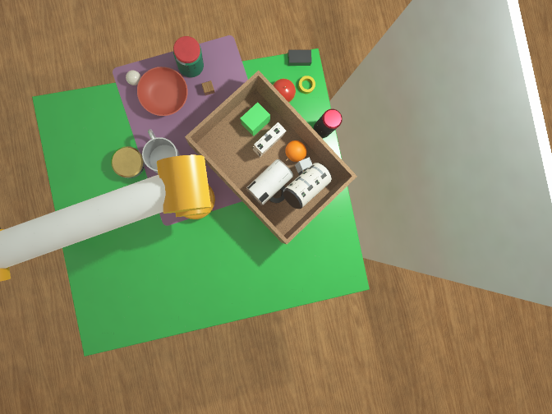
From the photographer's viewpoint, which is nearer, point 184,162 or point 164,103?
point 184,162

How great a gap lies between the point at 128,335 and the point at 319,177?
2.217 feet

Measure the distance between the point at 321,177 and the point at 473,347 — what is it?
5.410 ft

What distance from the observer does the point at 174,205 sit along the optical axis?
724mm

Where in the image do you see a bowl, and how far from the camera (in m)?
(162, 91), 1.206 m

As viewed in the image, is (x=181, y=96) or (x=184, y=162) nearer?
(x=184, y=162)

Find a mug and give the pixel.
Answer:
(158,150)

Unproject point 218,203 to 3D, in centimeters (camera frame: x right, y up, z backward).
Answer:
(-16.4, 1.1, -121.5)

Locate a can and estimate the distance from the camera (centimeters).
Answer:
(307, 186), 107.5 centimeters

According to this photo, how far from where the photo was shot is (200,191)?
0.736m

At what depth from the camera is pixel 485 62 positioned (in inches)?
34.26

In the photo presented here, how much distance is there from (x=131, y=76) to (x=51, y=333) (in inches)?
56.02

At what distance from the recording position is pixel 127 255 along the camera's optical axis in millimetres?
1184

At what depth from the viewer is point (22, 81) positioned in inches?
79.91

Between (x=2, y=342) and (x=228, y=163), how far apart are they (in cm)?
155.2

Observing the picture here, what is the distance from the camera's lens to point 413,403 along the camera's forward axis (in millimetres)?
2174

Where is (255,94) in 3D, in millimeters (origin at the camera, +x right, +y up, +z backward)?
(-61, 325, -1235)

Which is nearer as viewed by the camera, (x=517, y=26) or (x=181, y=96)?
(x=517, y=26)

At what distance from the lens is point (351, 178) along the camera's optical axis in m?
1.136

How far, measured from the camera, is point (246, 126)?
1.196 metres

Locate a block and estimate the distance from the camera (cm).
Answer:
[299,57], 122.9 cm
